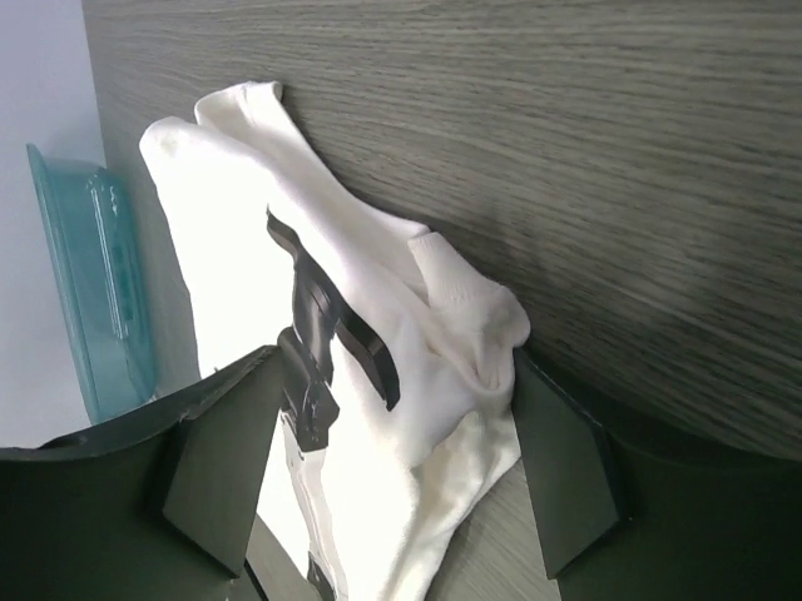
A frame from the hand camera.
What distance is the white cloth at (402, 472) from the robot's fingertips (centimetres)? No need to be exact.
3

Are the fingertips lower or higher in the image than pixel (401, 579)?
higher

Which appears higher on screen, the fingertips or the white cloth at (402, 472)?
the fingertips

